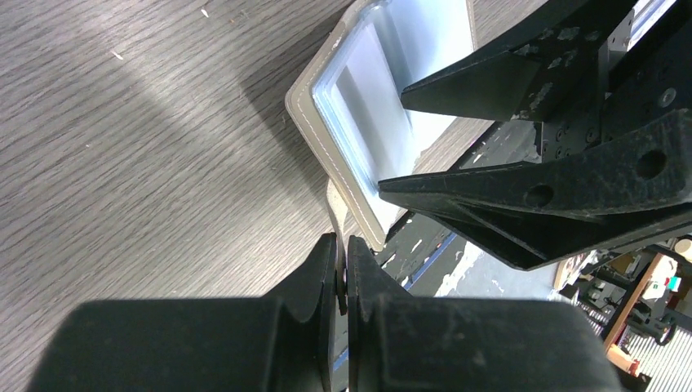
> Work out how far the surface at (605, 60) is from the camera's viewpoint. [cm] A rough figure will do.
14cm.
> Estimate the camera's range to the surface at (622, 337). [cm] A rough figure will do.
268cm.
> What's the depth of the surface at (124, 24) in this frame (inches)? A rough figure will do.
5in.
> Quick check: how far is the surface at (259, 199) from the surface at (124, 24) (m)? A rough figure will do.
0.09m.
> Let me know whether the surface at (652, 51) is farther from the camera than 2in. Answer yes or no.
Yes.
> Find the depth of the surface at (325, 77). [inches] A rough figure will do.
6in.
